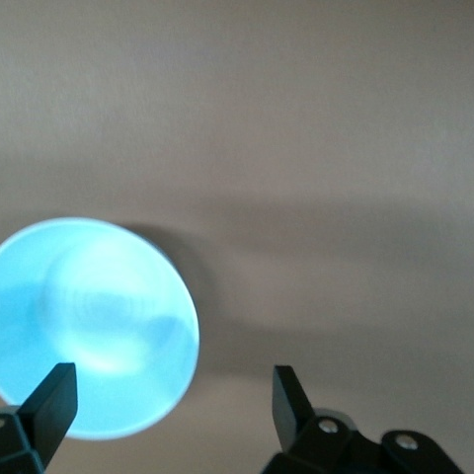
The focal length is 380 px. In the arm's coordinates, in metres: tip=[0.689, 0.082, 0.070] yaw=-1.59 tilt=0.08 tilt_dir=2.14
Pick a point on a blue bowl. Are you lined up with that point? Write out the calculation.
Blue bowl: pixel (86, 326)
Spot straight below the gripper: (188, 334)
Gap right in the picture ≈ -0.067 m
Gap up in the picture ≈ -0.006 m (as if seen from straight overhead; perspective puts the point's pixel above the landing spot)
Picture right, in the arm's axes = (cos(yaw), sin(yaw)) = (cos(-1.59), sin(-1.59)) = (-0.019, -1.000)
Picture up, in the arm's axes = (-sin(yaw), cos(yaw)) = (1.000, -0.019)
Move = gap right × picture right + gap up × picture up = -0.067 × (-0.019, -1.000) + (-0.006) × (1.000, -0.019) = (-0.005, 0.067) m
Goal = tip + move = (0.689, 0.082) + (-0.005, 0.067) = (0.684, 0.149) m
Length of the move = √((-0.005)² + 0.067²) = 0.067 m
Lined up (within 0.02 m)? 0.067 ≥ 0.02, so no
